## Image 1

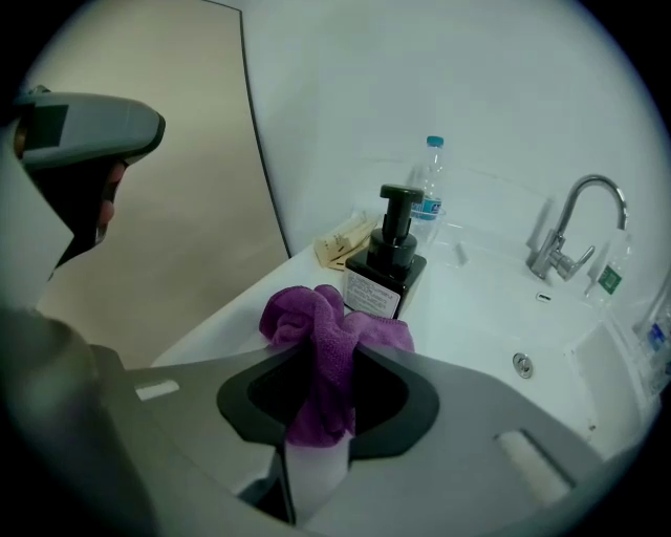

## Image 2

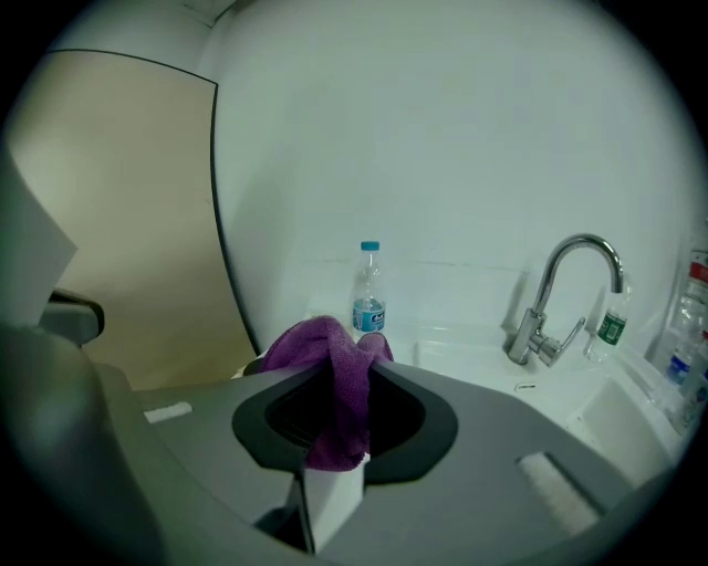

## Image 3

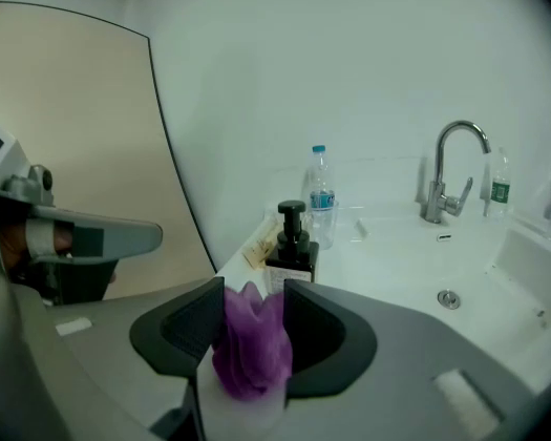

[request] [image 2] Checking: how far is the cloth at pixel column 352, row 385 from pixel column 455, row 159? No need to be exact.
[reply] 384 millimetres.
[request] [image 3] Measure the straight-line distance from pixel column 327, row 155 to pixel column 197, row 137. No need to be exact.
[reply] 462 millimetres.
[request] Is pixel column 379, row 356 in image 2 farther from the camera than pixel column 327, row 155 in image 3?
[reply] No.
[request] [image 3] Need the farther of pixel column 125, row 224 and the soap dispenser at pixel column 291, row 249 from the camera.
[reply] The soap dispenser at pixel column 291, row 249.
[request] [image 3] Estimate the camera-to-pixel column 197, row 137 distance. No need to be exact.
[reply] 496 millimetres.
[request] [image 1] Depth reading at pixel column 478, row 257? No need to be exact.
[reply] 286 millimetres.
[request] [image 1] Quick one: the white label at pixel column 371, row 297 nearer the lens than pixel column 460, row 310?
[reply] Yes.
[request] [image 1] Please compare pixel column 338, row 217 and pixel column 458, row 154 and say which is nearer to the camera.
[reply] Pixel column 458, row 154.
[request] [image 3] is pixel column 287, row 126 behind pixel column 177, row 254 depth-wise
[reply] No.
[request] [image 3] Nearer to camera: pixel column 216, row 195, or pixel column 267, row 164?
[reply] Pixel column 267, row 164.
